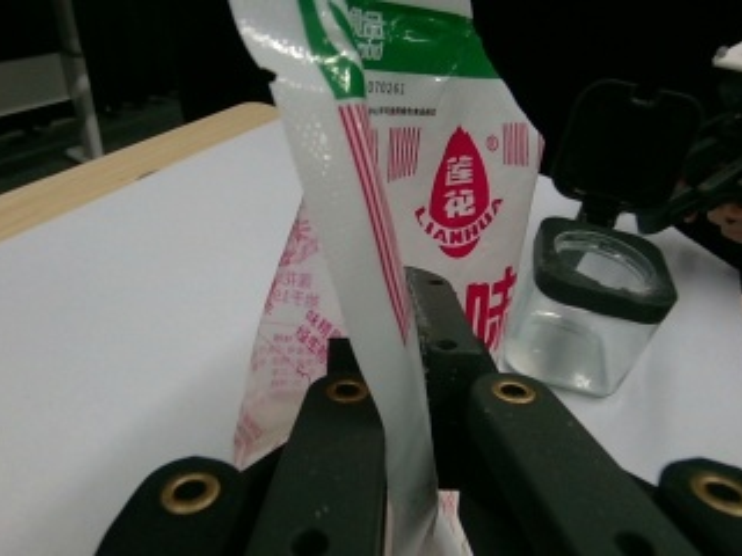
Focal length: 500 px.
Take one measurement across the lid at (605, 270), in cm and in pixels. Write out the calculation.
True span ≈ 7.4 cm
Opposite edges: (534, 253), (674, 288)
Apparent span = √((674 - 534)² + (288 - 253)²) = 144 px
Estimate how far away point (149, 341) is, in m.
0.31
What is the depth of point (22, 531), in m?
0.21
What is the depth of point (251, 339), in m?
0.32
